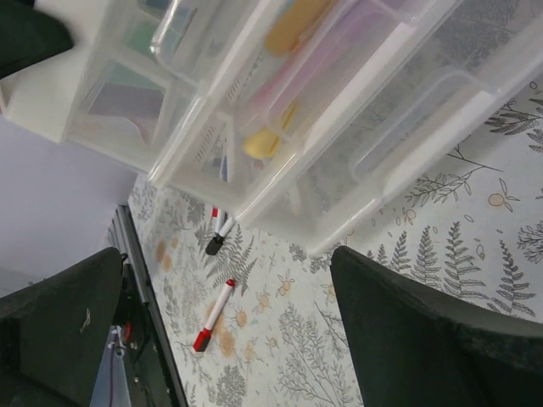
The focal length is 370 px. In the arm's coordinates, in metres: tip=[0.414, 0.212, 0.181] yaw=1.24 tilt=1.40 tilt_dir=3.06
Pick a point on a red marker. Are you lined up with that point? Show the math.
Red marker: pixel (203, 338)
Spot straight below the gripper: (445, 292)
Gap right in the image ≈ -0.296 m
Gap up in the image ≈ -0.016 m
Image right, in the arm's axes = (cos(yaw), sin(yaw)) = (cos(1.24), sin(1.24)) = (0.325, 0.946)
Image up, in the arm's axes = (-sin(yaw), cos(yaw)) = (-0.946, 0.325)
Move = gap right × image right + gap up × image up = -0.296 × (0.325, 0.946) + (-0.016) × (-0.946, 0.325) = (-0.081, -0.285) m
New position = tip + move = (0.414, 0.212) + (-0.081, -0.285) = (0.333, -0.073) m
Length of the move = √((-0.081)² + (-0.285)²) = 0.296 m
Lined up (within 0.02 m)? 0.296 ≥ 0.02, so no
